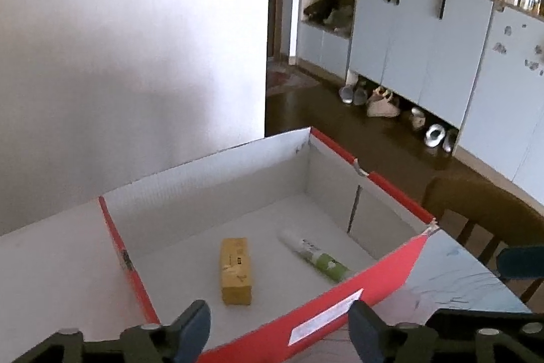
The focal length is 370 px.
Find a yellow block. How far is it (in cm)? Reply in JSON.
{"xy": [234, 259], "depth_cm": 40.8}
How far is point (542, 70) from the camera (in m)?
1.391
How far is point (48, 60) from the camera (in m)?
0.849
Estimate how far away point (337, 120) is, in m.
2.361
